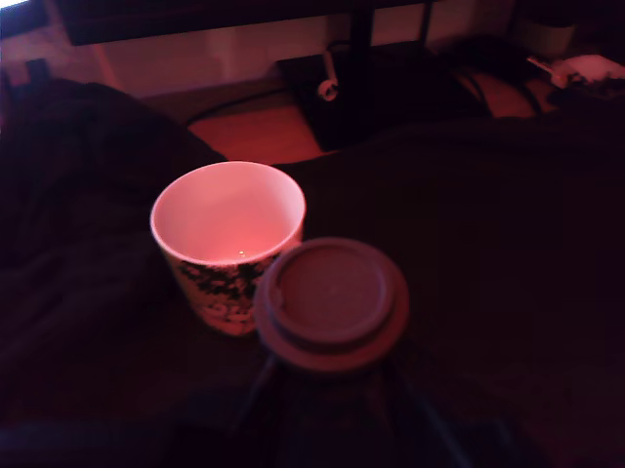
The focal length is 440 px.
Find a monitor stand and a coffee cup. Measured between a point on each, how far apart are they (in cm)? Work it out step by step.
Monitor stand: at (356, 92), depth: about 46.4 cm
Coffee cup: at (228, 228), depth: about 28.8 cm
Offset in the image plane: about 17.9 cm
Depth offset = 46.4 - 28.8 = 17.6 cm
Distance = sqrt(offset in the image plane^2 + depth offset^2) = sqrt(17.9^2 + 17.6^2) = 25.1 cm
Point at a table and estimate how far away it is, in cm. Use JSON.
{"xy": [508, 245], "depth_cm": 31.8}
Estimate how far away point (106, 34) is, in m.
0.32
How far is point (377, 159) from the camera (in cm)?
37.7
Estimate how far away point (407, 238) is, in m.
0.32
